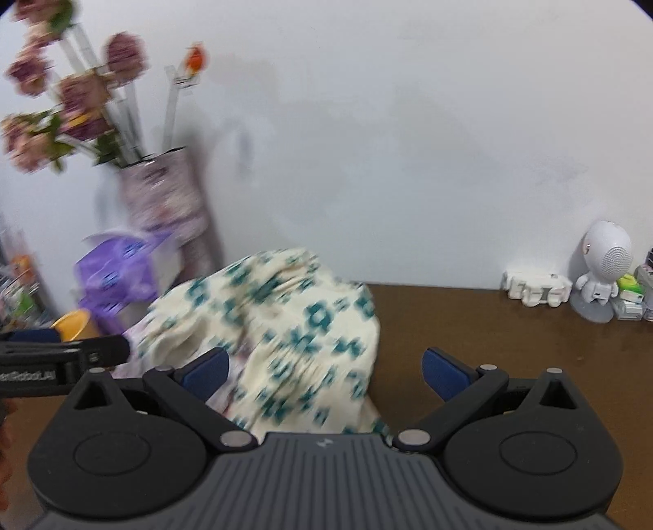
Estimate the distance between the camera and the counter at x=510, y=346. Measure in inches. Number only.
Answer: 12.0
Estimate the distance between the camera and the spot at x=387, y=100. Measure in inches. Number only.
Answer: 13.0
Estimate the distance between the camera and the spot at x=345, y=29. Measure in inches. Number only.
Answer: 11.4
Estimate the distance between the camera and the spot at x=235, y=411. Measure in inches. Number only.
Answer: 9.8
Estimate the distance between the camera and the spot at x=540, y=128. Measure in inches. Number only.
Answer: 10.9
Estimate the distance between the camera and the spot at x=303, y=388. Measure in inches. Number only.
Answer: 9.8
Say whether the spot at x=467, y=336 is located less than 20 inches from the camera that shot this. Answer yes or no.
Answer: yes
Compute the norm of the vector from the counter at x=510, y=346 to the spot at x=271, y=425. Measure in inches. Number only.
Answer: 10.8
